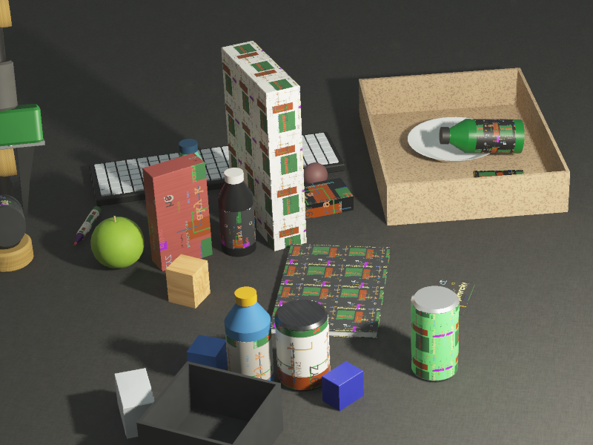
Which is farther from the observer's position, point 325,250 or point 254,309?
point 325,250

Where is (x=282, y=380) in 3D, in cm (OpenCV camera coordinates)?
(-1.9, 22.2, 215.5)

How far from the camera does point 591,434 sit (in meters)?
2.044

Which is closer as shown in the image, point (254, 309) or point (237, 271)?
point (254, 309)

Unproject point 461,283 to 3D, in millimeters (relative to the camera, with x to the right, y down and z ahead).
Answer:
(254, 94, 2366)

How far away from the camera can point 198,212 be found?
2416 millimetres

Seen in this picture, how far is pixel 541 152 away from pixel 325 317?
0.735 meters

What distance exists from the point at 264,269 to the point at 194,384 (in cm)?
36.7

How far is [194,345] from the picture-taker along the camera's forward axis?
217.9 centimetres

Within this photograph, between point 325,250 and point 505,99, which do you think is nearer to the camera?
point 325,250

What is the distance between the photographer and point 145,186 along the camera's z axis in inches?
93.85

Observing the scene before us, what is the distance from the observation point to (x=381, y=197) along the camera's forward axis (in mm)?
2583

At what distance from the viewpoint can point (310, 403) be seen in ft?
6.979

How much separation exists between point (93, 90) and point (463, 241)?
0.901 m

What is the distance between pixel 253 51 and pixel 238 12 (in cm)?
86.7

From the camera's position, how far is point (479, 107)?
9.406 feet

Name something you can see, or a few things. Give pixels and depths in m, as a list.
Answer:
- block (187, 281): 2.318 m
- bin (213, 410): 2.109 m

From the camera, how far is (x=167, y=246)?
2415 mm
